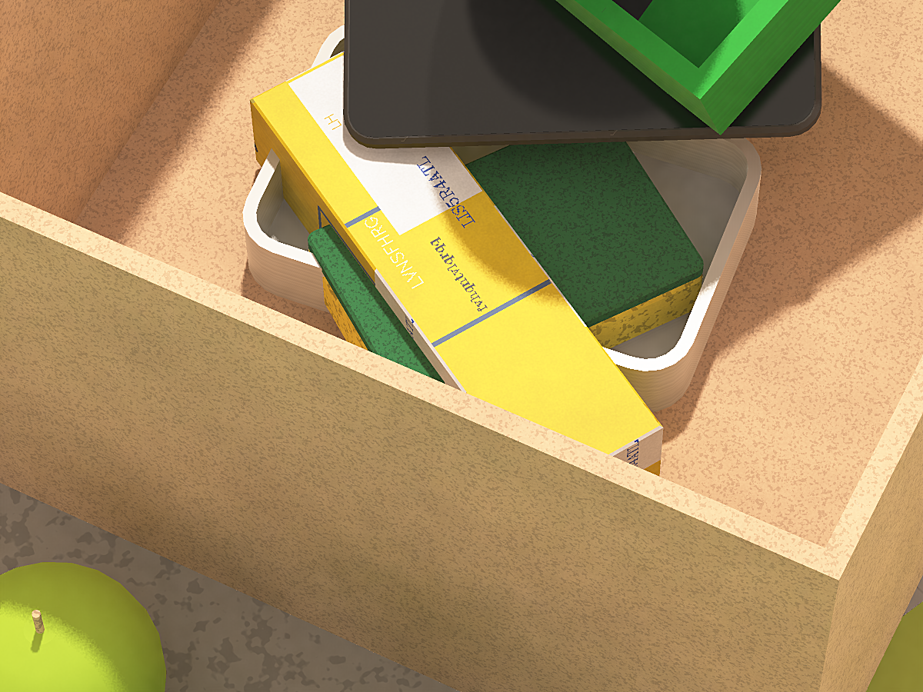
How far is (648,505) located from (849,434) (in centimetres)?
20.9

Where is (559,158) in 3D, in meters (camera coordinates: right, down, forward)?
(0.031, -0.059, 1.137)

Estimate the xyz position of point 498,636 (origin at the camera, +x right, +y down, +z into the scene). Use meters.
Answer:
(0.011, 0.083, 1.033)

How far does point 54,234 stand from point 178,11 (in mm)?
226

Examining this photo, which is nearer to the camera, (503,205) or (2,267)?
(2,267)

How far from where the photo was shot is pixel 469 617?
3.385 feet

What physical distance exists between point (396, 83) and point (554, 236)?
6.8 cm

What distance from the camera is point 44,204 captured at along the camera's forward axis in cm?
113.0

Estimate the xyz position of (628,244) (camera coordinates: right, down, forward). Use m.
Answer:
(0.052, -0.031, 1.120)

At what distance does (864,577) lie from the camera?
955 millimetres

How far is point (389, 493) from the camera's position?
99.0 centimetres

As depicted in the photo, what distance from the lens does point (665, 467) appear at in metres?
1.113

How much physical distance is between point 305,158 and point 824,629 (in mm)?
273

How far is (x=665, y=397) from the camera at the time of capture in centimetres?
111.8

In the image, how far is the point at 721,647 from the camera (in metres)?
0.970

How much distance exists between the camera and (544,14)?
44.11 inches

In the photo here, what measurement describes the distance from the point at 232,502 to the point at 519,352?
0.342 ft

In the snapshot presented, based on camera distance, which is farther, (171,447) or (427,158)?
(427,158)

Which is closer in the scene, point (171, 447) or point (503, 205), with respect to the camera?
point (171, 447)

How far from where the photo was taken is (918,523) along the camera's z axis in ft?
3.374

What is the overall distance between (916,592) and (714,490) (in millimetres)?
69
